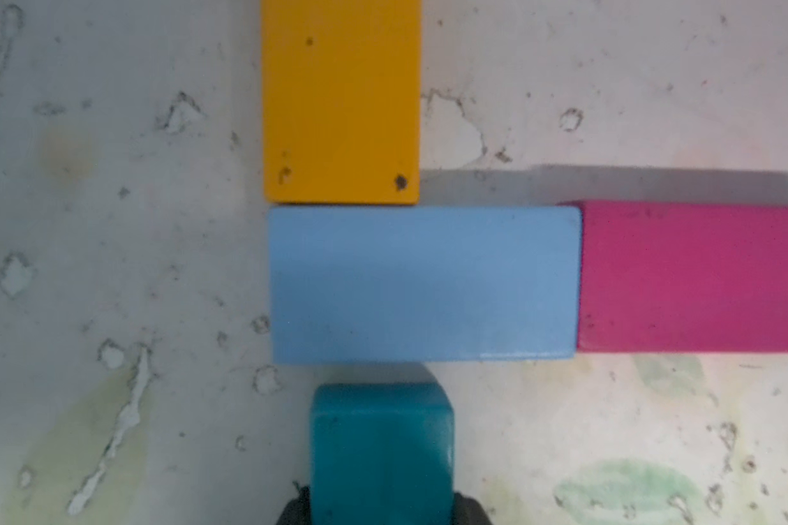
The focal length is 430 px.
What is the remaining forward travel for the fingers to reach the light blue block at 424,285 in metres? Number only.
0.006

Please tell me if, in the camera image, the end effector must shift up or down to be aimed at the teal block at 381,488.
up

Determine, in the wrist camera frame, whether the TCP must shift up or down to point straight at the light blue block at 424,285.
up

Could you tell me how far to the left or right the light blue block at 424,285 is from the fingers in metres?
0.007 to the right

